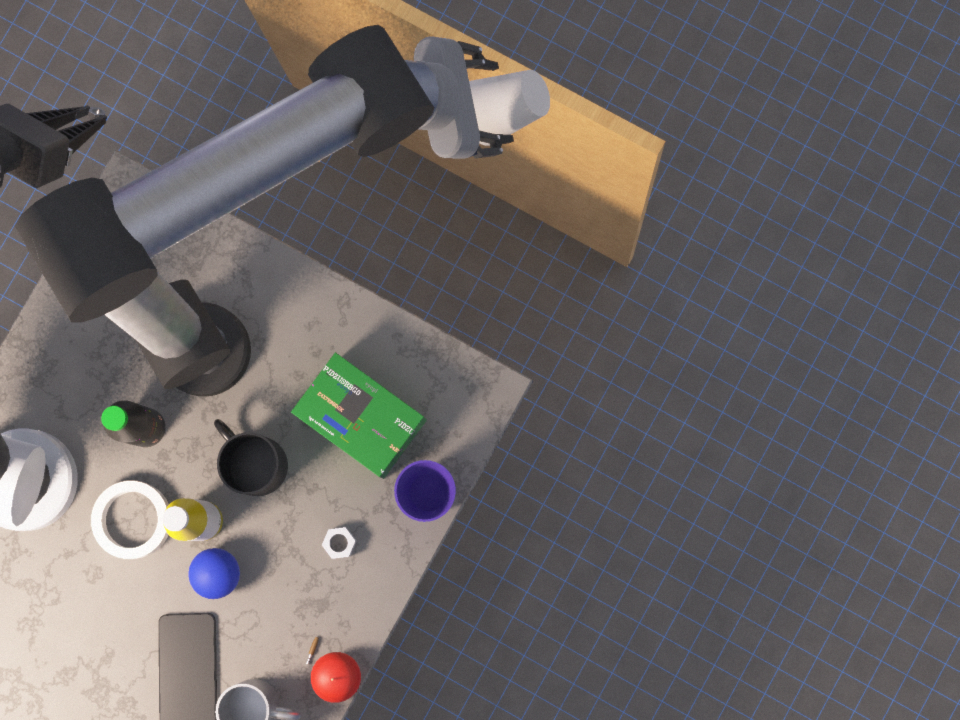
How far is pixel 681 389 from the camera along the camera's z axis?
115.11 inches

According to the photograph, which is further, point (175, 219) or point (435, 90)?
point (435, 90)

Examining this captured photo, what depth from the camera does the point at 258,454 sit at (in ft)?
7.441

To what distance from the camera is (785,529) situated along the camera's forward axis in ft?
9.482

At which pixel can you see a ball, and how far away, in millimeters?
[214, 573], 2191 millimeters

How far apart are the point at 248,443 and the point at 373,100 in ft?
2.220

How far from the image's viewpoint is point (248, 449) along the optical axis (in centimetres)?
226.9

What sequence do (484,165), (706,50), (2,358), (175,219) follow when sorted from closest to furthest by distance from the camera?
(175,219) < (2,358) < (484,165) < (706,50)

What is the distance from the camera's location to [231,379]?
2.251m

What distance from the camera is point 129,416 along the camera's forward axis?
2.135 m

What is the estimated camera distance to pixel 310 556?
2254 mm

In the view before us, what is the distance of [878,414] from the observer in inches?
114.36

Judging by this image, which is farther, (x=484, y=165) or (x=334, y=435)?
(x=484, y=165)

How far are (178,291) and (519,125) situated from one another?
46.9 cm

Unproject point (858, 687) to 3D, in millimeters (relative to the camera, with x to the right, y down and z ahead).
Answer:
(637, 551, 2856)

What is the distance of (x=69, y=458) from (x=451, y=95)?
780 millimetres

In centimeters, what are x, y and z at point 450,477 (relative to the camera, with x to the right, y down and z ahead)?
(-3.8, 15.1, 218.2)

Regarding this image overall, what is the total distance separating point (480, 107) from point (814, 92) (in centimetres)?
116.9
